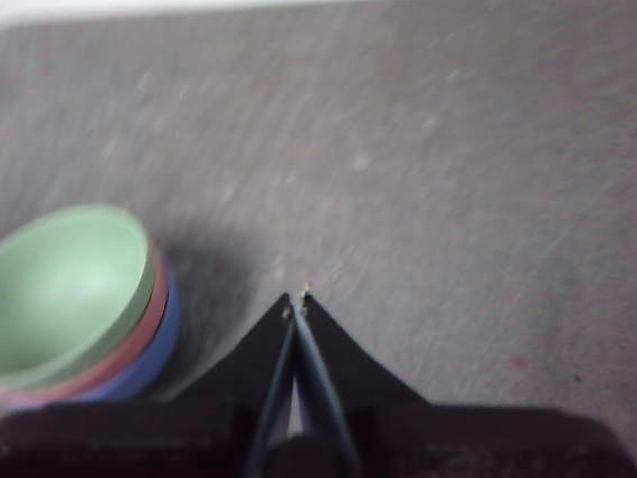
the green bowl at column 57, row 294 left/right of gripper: Left.
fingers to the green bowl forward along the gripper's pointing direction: 275 mm.
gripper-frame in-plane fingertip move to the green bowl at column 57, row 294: 205 mm to the left and 154 mm down.
